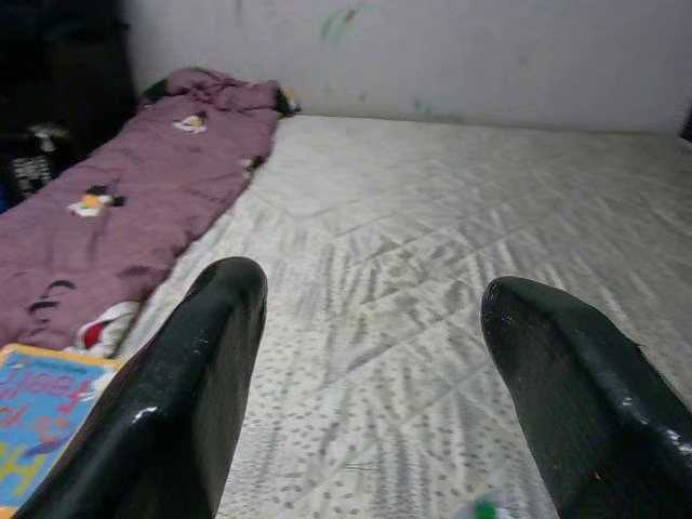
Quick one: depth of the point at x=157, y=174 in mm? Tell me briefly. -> 1003 millimeters.
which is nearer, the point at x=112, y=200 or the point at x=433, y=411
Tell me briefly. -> That would be the point at x=433, y=411.
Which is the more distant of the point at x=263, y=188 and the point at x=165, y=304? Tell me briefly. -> The point at x=263, y=188 is the more distant one.
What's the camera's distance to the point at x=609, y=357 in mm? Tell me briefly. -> I'd estimate 64 millimeters.
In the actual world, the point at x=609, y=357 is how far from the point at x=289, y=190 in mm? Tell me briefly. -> I'd say 967 millimeters.
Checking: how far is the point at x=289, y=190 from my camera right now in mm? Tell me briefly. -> That's 1001 millimeters.
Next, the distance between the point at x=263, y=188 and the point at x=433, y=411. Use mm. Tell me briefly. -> I'd say 666 millimeters.
